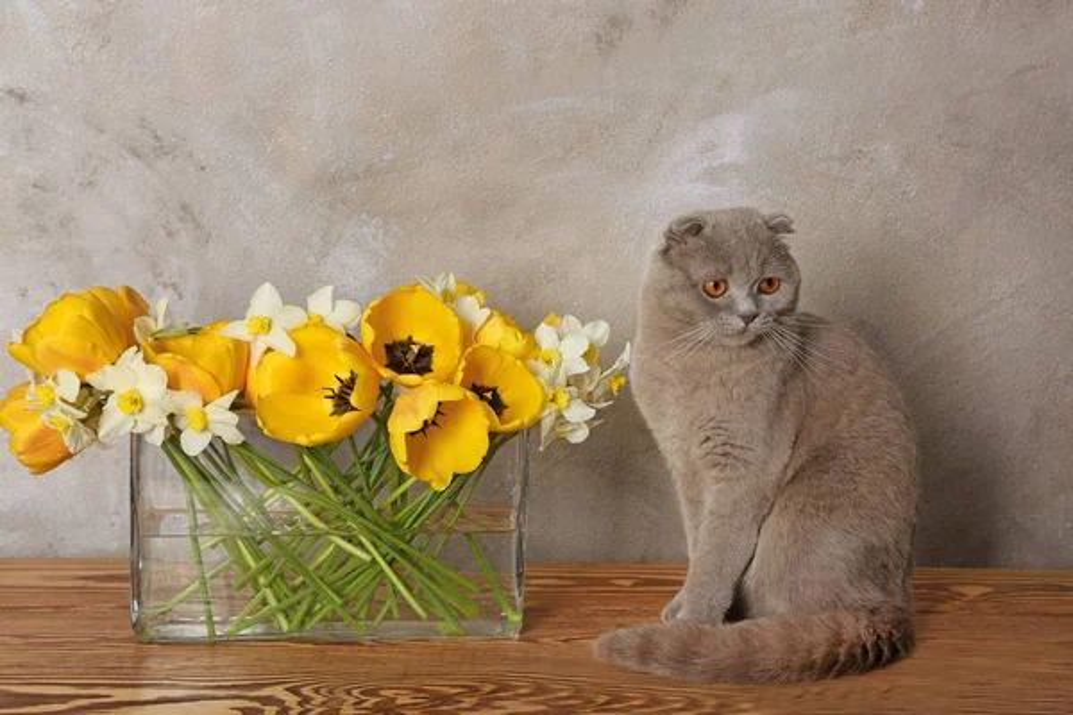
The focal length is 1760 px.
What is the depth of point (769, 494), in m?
1.34
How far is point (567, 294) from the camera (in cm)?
151.3
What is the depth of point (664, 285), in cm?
137.2
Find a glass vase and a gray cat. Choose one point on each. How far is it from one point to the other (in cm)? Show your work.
Glass vase: pixel (321, 546), depth ≈ 127.0 cm
Gray cat: pixel (771, 467), depth ≈ 134.4 cm
Difference across the image ≈ 33.8 cm
Depth difference = 134.4 - 127.0 = 7.4 cm
Total distance = √(difference across the image² + depth difference²) = √(33.8² + 7.4²) = 34.6 cm
